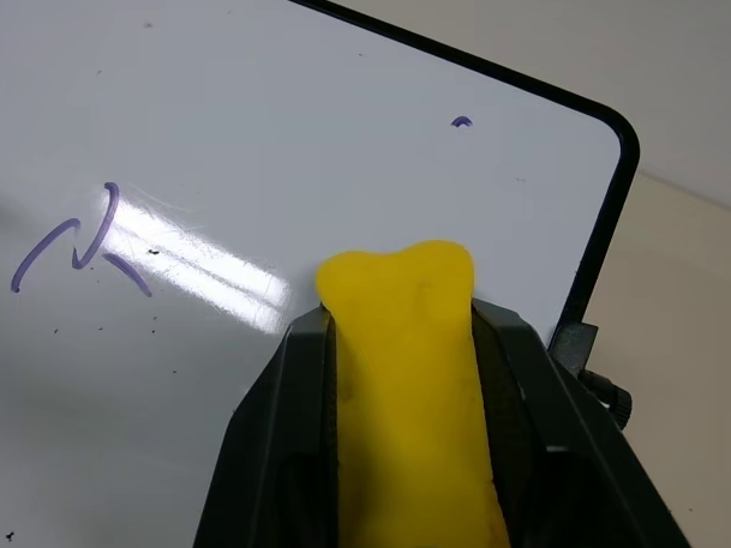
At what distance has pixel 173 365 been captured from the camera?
10.7 cm

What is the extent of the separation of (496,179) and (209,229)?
0.238 ft

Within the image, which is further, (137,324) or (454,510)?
(137,324)

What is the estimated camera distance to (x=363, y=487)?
81 mm

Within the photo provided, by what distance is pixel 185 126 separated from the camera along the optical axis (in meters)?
0.124

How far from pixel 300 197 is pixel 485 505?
79 mm

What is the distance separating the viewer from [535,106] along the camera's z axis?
0.417 ft

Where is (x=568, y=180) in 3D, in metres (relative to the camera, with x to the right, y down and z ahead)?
(0.051, -0.023, 0.120)

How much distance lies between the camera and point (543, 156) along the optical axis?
4.80 inches

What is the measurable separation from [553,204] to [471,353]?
0.049 meters

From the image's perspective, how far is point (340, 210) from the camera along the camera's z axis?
0.118 metres

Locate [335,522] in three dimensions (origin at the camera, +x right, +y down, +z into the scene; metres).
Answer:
(-0.004, 0.036, 0.068)

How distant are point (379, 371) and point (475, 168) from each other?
2.37 inches

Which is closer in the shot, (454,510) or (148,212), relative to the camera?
(454,510)

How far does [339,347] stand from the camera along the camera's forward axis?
0.093 metres

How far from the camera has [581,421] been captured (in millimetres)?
66
